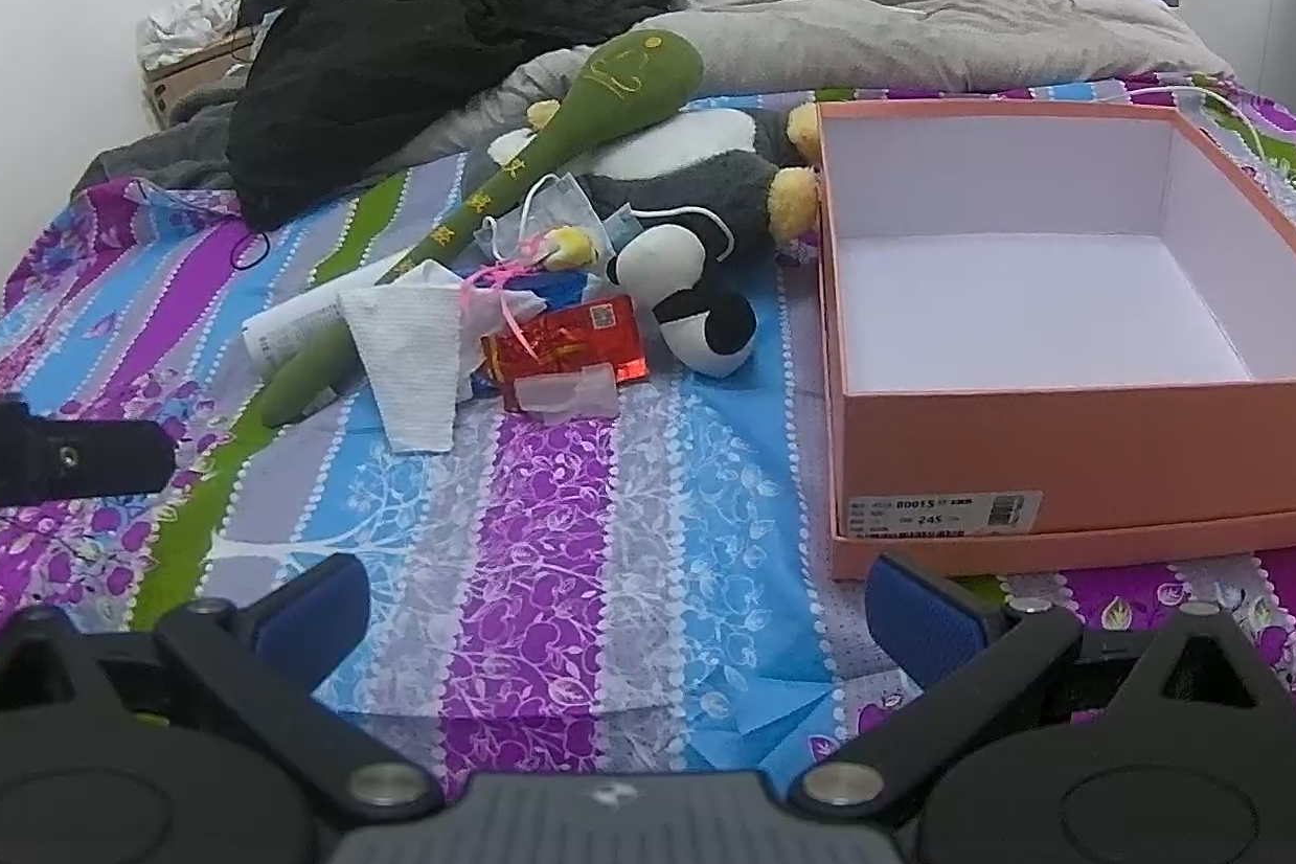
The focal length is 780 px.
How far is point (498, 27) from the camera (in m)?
0.815
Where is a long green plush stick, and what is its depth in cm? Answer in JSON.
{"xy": [637, 80], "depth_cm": 57.3}
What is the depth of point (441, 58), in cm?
77.0
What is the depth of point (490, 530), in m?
0.435
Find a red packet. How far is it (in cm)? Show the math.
Pixel: (585, 335)
Opposite edges: (488, 370), (639, 334)
Span in the image = sqrt((639 - 488)**2 + (370 - 334)**2) = 155 px
Actual span ~ 10.2 cm
Depth = focal length * actual span / span in the image = 780 * 10.2 / 155 = 51.3 cm
